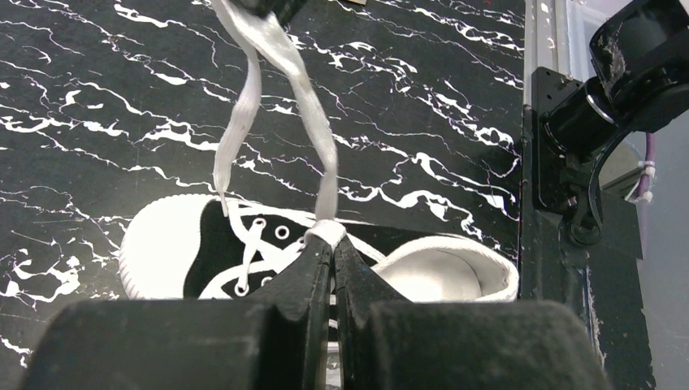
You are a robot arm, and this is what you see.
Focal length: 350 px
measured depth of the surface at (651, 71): 26.1 cm
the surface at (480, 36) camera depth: 43.4 cm
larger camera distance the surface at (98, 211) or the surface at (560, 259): The surface at (560, 259)
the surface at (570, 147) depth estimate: 35.5 cm
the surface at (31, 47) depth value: 29.3 cm
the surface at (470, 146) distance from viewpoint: 34.9 cm
